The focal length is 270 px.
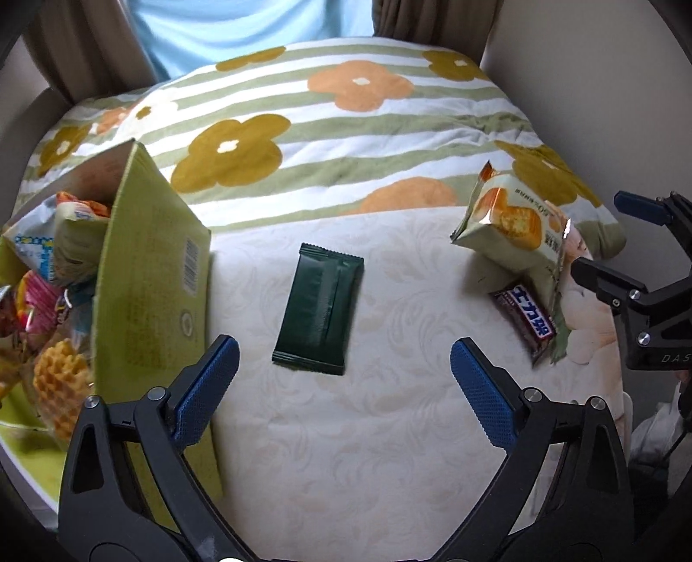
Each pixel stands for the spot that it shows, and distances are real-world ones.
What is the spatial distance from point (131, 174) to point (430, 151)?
0.537 metres

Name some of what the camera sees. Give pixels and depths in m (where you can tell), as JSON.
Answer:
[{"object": "cream tablecloth", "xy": [346, 454], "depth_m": 0.157}, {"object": "waffle", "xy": [56, 381]}, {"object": "yellow-green cardboard box", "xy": [151, 277], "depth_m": 0.121}, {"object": "dark green sachet", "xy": [320, 309], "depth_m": 0.197}]

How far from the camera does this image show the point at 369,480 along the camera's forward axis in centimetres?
14.7

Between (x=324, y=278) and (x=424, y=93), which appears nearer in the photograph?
(x=324, y=278)

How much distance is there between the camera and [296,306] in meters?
0.197

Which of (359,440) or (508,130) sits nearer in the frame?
(359,440)

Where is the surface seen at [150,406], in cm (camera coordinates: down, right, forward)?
(4.3, -5.9, 5.5)

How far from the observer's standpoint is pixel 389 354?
0.188m

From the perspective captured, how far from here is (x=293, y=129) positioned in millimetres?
548

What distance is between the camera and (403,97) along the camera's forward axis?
0.595 meters

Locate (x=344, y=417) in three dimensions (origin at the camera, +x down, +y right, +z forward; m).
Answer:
(0.110, -0.001, 0.169)

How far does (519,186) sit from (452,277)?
0.099 meters

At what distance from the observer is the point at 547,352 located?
0.180m

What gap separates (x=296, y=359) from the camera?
18.4 cm

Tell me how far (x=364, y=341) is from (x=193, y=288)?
5.29 inches

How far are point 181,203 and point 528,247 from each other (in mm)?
265

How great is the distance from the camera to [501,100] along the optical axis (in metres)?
0.576

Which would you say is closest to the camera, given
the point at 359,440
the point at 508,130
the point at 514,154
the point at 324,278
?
the point at 359,440
